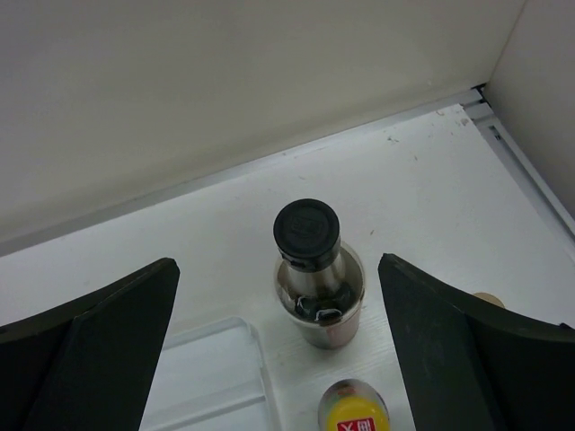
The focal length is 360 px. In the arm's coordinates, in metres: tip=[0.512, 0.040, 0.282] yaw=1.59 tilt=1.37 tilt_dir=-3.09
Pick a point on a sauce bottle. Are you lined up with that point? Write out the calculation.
Sauce bottle: pixel (319, 310)
Going straight down, the gripper lands at: (300, 309)
Error right in the picture ~ 0.011 m
Error up in the picture ~ 0.000 m
Picture right, in the arm's axes = (cos(yaw), sin(yaw)) = (cos(1.59), sin(1.59)) = (-0.019, 1.000)
Picture up, in the arm's axes = (-sin(yaw), cos(yaw)) = (-1.000, -0.019)
Move = error right * picture right + error up * picture up = 0.011 * (-0.019, 1.000) + 0.000 * (-1.000, -0.019) = (0.000, 0.011) m
Goal = tip + move = (0.512, 0.040) + (0.000, 0.011) = (0.512, 0.051) m
Distance to move = sqrt(0.000**2 + 0.011**2) = 0.011 m
Lined up (within 0.02 m)? 0.011 < 0.02, so yes
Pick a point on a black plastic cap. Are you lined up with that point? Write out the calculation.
Black plastic cap: pixel (306, 232)
Going straight down, the gripper lands at: (300, 309)
Error right in the picture ~ 0.012 m
Error up in the picture ~ 0.017 m
Picture right, in the arm's axes = (cos(yaw), sin(yaw)) = (cos(1.59), sin(1.59)) = (-0.019, 1.000)
Picture up, in the arm's axes = (-sin(yaw), cos(yaw)) = (-1.000, -0.019)
Move = error right * picture right + error up * picture up = 0.012 * (-0.019, 1.000) + 0.017 * (-1.000, -0.019) = (-0.017, 0.012) m
Goal = tip + move = (0.512, 0.040) + (-0.017, 0.012) = (0.495, 0.052) m
Distance to move = sqrt((-0.017)**2 + 0.012**2) = 0.021 m
Lined up (within 0.02 m)? 0.021 >= 0.02, so no
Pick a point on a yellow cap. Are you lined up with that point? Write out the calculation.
Yellow cap: pixel (356, 415)
Going straight down, the gripper lands at: (300, 309)
Error right in the picture ~ 0.028 m
Error up in the picture ~ -0.058 m
Picture right, in the arm's axes = (cos(yaw), sin(yaw)) = (cos(1.59), sin(1.59)) = (-0.019, 1.000)
Picture up, in the arm's axes = (-sin(yaw), cos(yaw)) = (-1.000, -0.019)
Move = error right * picture right + error up * picture up = 0.028 * (-0.019, 1.000) + (-0.058) * (-1.000, -0.019) = (0.057, 0.029) m
Goal = tip + move = (0.512, 0.040) + (0.057, 0.029) = (0.569, 0.069) m
Distance to move = sqrt(0.057**2 + 0.029**2) = 0.064 m
Lined up (within 0.02 m)? 0.064 >= 0.02, so no
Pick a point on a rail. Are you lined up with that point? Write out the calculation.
Rail: pixel (517, 152)
Going straight down, the gripper lands at: (300, 309)
Error right in the picture ~ 0.268 m
Error up in the picture ~ 0.240 m
Picture right, in the arm's axes = (cos(yaw), sin(yaw)) = (cos(1.59), sin(1.59)) = (-0.019, 1.000)
Picture up, in the arm's axes = (-sin(yaw), cos(yaw)) = (-1.000, -0.019)
Move = error right * picture right + error up * picture up = 0.268 * (-0.019, 1.000) + 0.240 * (-1.000, -0.019) = (-0.245, 0.263) m
Goal = tip + move = (0.512, 0.040) + (-0.245, 0.263) = (0.267, 0.303) m
Distance to move = sqrt((-0.245)**2 + 0.263**2) = 0.359 m
Lined up (within 0.02 m)? 0.359 >= 0.02, so no
